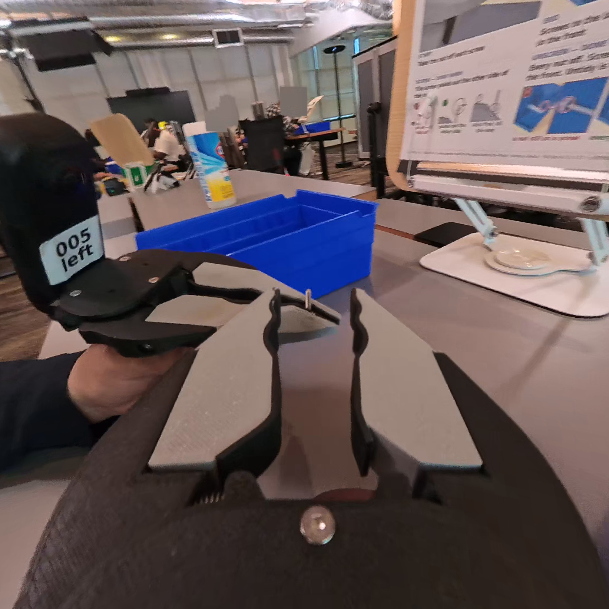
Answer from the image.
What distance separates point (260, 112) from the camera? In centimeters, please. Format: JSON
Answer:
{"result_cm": 386.4}
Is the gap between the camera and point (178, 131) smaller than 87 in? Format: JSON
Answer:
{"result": false}
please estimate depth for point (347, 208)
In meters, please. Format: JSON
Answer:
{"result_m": 0.445}
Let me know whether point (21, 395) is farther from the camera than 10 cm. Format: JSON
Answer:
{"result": true}
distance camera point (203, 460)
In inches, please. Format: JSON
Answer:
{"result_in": 2.5}
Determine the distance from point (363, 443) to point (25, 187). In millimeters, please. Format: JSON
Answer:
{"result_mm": 179}
